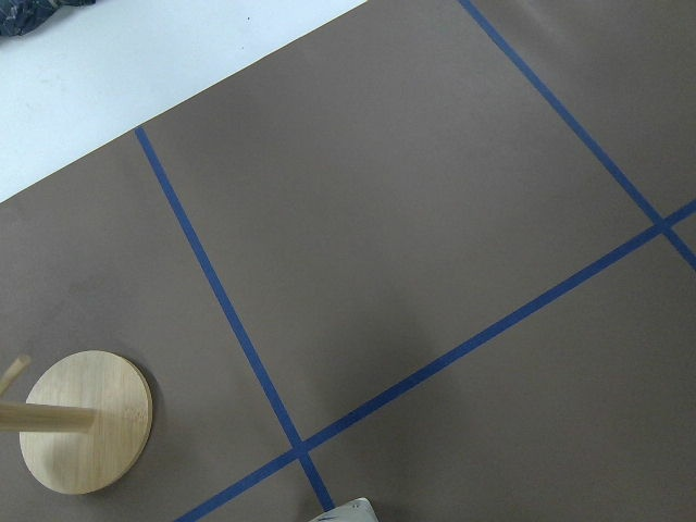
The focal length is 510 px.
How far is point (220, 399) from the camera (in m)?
0.475
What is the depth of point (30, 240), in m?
0.551
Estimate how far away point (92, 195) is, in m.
0.559
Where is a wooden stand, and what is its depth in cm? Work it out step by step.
Location: (81, 440)
Edges: (26, 463), (144, 380)
Size in pixels = sqrt((144 - 26)**2 + (463 - 380)**2) = 144 px
Physical size ~ 13.0 cm
Distance = focal length * physical size / size in pixels = 510 * 13.0 / 144 = 46.0 cm
